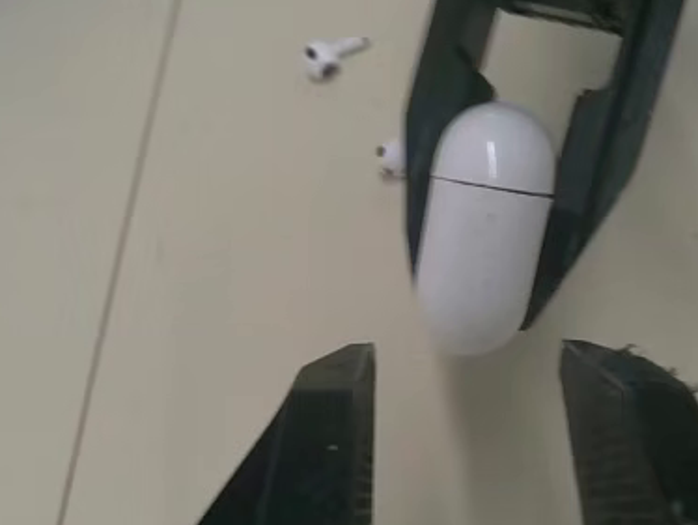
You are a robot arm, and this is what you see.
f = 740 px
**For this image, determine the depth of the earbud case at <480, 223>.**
5.0 inches

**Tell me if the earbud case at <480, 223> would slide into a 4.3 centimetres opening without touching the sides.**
yes

